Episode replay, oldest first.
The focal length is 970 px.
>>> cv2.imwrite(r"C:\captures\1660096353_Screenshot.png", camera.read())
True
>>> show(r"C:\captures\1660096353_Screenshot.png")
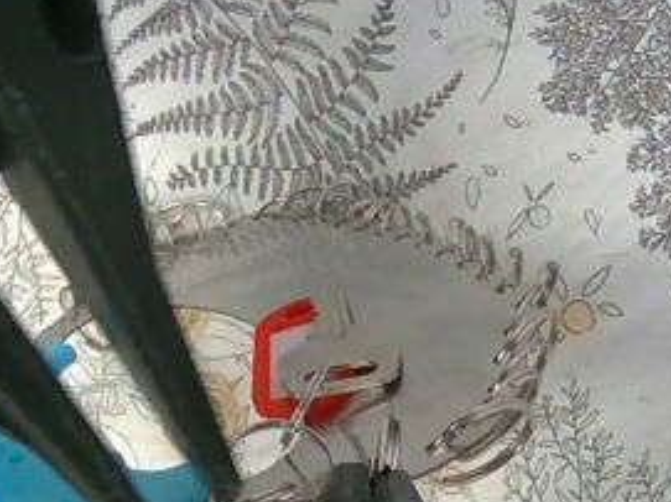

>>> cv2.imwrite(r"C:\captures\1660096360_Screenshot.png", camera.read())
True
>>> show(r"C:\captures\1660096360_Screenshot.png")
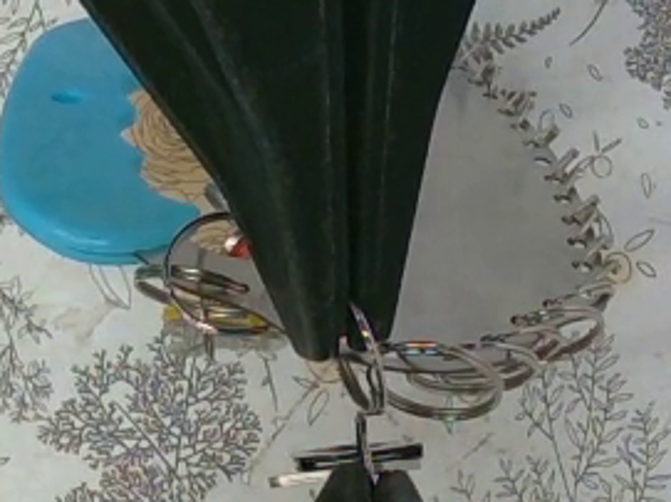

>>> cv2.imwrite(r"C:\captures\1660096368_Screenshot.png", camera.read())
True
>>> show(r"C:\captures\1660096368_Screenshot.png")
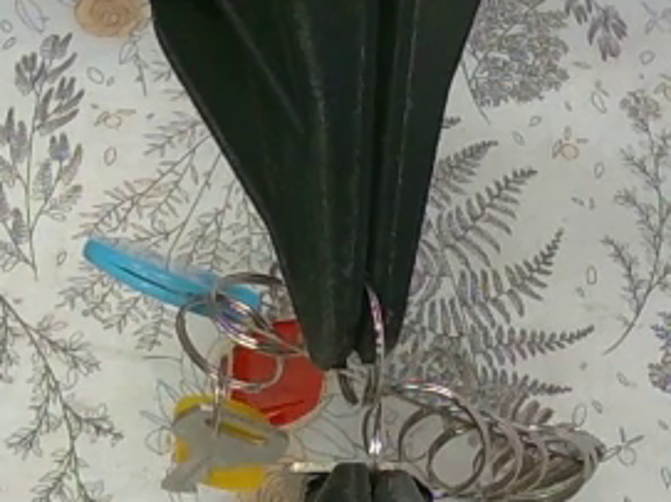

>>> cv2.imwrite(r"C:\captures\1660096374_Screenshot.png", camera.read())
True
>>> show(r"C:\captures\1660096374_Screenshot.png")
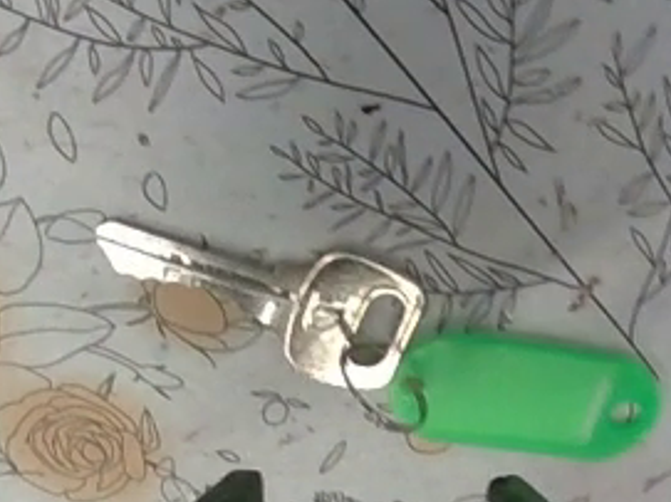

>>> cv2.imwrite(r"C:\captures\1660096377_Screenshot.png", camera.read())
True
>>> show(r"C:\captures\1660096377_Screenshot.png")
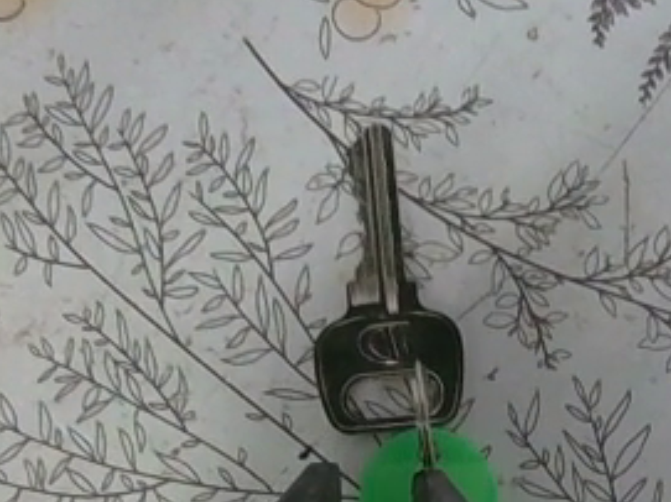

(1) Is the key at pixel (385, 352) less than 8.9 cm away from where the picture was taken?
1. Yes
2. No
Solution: 2
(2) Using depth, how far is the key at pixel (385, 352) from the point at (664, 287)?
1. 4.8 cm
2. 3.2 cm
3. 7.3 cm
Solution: 1
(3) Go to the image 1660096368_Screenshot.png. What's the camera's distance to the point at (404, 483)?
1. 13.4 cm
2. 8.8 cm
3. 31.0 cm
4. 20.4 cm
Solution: 1
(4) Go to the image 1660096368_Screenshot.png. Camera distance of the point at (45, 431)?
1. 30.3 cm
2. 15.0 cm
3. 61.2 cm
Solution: 1
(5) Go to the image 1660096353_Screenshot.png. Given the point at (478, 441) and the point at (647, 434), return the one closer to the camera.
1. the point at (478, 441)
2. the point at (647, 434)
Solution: 1
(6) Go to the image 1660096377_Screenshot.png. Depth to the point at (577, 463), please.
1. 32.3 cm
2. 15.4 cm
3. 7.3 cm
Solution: 2
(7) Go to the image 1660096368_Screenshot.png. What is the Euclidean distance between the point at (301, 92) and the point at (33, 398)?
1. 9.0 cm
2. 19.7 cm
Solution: 2
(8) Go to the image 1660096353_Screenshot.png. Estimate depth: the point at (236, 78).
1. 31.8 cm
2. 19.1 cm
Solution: 1
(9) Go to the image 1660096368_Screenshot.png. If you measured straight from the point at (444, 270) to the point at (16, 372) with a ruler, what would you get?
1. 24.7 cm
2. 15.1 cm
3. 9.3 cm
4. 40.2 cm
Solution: 2
